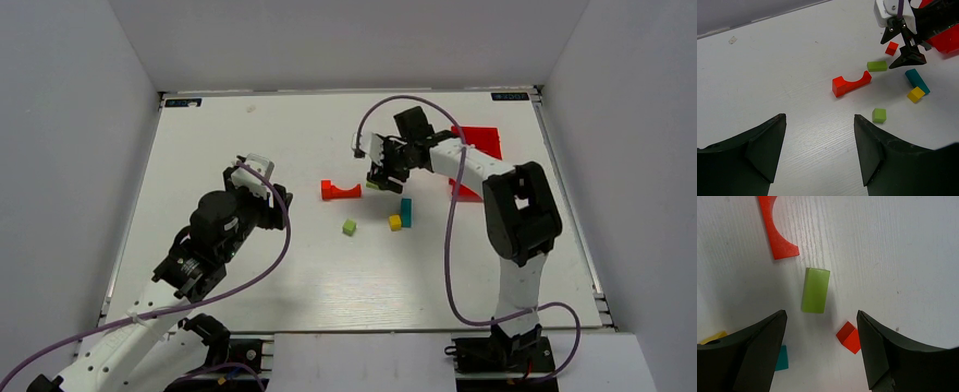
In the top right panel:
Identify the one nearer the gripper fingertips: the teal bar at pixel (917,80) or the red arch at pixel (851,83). The red arch
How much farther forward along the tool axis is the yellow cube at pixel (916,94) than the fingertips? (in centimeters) About 17.1 cm
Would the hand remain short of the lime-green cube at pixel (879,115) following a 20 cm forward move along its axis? No
